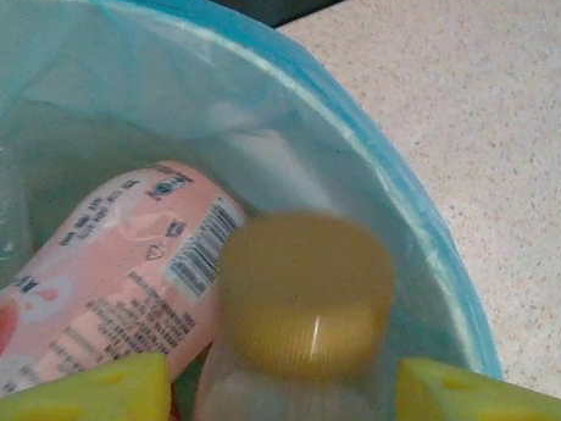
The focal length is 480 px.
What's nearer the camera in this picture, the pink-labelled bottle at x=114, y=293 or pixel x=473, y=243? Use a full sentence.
Depth-wise, of the pink-labelled bottle at x=114, y=293 and pixel x=473, y=243, the nearer is the pink-labelled bottle at x=114, y=293.
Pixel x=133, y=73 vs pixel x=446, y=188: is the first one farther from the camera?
nope
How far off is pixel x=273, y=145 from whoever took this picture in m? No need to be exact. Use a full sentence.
The estimated depth of pixel x=273, y=145 from the camera is 0.14 m.
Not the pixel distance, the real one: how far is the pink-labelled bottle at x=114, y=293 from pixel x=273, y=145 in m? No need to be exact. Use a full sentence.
Taking depth into account, the pink-labelled bottle at x=114, y=293 and pixel x=273, y=145 are 0.06 m apart.
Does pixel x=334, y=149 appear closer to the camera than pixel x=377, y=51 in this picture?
yep
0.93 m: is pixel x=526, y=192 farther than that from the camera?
nope
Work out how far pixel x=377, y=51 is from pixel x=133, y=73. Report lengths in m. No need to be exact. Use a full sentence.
The direct distance between pixel x=377, y=51 and pixel x=133, y=73 works out to 0.39 m.
